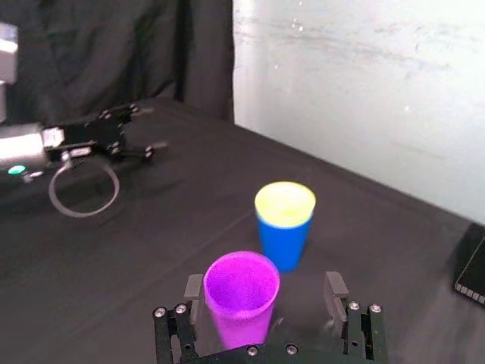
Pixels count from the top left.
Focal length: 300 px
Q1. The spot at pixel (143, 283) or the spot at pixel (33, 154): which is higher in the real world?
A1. the spot at pixel (33, 154)

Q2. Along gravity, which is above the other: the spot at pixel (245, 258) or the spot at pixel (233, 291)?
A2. the spot at pixel (245, 258)

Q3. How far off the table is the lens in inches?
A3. 11.6 inches

